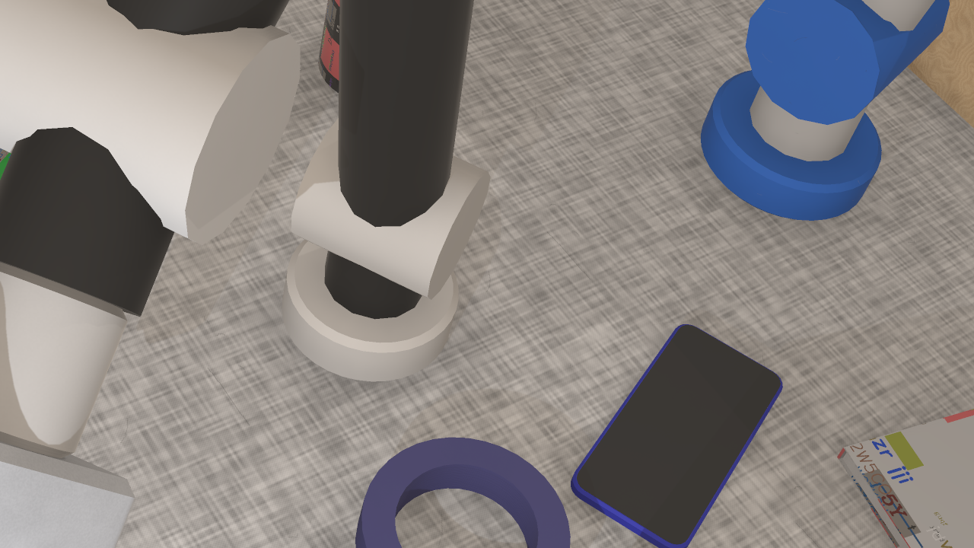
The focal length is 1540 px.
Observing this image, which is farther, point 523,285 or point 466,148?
point 466,148

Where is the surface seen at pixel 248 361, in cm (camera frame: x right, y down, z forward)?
(-13.5, 4.9, 87.4)

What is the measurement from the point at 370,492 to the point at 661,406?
193 millimetres

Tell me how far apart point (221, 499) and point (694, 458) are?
268 mm

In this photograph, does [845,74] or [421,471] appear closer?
[421,471]

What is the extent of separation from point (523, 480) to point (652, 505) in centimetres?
7.8

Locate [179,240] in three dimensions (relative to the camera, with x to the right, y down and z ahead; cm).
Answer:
(-18.3, -2.0, 92.1)

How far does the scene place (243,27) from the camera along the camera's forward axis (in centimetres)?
49.2

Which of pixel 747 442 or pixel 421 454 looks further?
pixel 747 442

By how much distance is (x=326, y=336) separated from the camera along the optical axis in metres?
0.856

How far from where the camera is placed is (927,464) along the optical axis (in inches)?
35.85

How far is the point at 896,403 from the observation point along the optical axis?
3.124 ft

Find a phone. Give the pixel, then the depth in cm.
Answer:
(677, 438), 88.9 cm

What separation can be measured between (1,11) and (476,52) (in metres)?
0.625

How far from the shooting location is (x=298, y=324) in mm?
869

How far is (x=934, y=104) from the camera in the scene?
1154mm

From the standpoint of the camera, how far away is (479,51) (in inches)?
42.85

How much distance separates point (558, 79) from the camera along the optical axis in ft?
3.563
